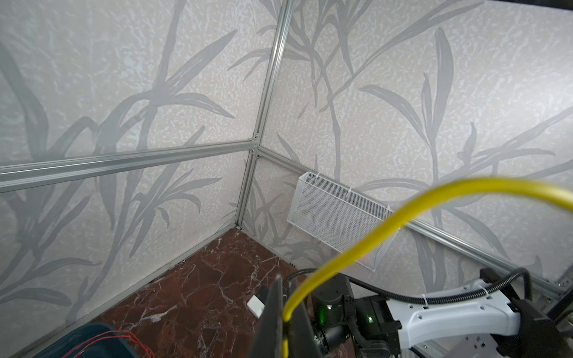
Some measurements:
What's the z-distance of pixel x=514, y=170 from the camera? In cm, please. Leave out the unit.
54.6
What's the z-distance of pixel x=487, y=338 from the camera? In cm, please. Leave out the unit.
34.4
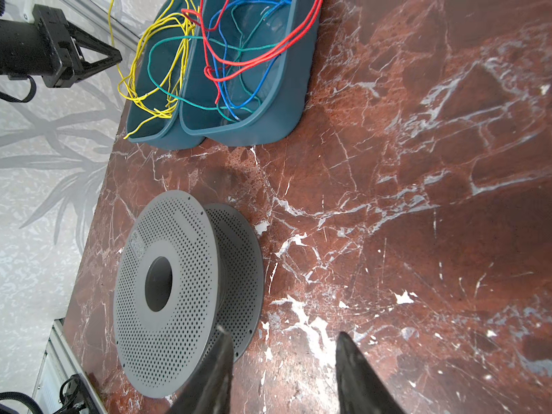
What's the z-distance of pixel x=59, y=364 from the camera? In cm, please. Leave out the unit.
54.3
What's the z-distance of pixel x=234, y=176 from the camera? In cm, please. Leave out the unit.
32.0
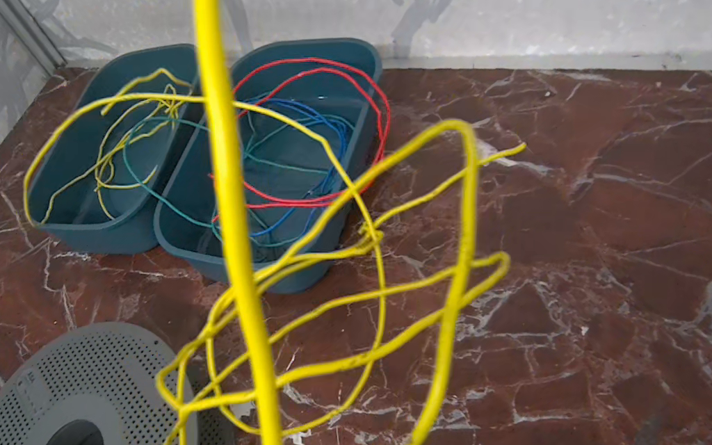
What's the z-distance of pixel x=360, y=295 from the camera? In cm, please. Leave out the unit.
39.1
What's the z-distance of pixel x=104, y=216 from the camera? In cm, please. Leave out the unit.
50.3
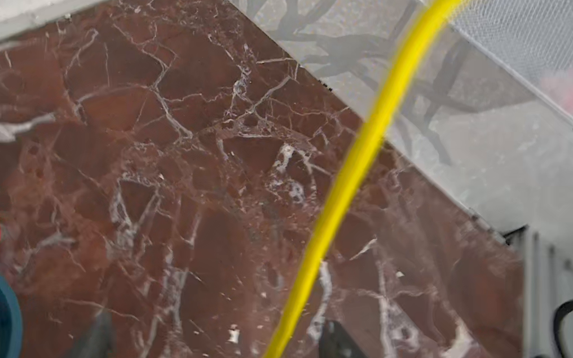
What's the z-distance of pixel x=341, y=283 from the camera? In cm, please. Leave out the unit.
47.4
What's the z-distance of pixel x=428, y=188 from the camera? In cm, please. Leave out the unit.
65.3
